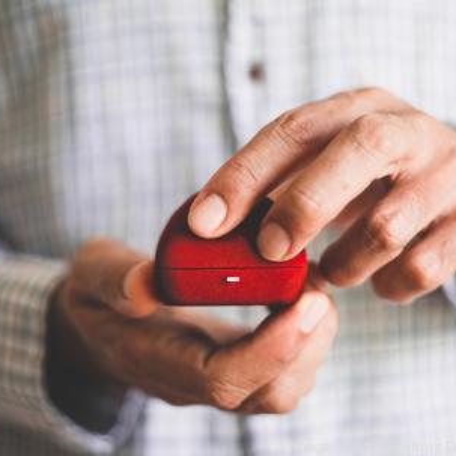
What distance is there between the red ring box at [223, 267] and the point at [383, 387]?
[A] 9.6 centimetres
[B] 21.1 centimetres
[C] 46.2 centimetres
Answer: B
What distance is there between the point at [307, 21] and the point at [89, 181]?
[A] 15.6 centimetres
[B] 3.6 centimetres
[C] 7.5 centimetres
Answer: A
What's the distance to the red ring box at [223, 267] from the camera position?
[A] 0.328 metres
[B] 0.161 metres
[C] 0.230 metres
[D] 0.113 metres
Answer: A
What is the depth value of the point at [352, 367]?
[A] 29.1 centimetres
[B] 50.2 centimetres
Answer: B
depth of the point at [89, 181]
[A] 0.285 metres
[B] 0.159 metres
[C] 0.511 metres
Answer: C
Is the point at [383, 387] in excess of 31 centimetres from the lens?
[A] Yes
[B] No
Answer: A
